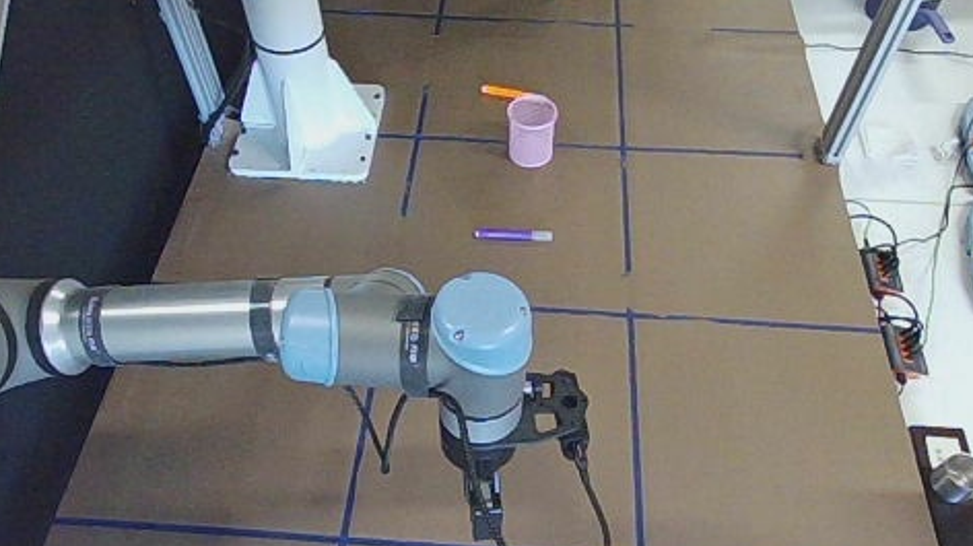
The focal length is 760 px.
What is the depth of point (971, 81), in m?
1.757
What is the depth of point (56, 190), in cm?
112.8
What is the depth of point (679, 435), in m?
1.114
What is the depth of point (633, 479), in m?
1.071
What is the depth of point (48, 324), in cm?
70.9
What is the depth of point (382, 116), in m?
1.502
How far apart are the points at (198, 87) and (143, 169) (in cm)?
18.5
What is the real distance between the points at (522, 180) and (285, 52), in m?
0.466
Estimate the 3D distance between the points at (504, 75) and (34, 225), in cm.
93.2
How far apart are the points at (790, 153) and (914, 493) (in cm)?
69.2
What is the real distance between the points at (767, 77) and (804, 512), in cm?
96.0
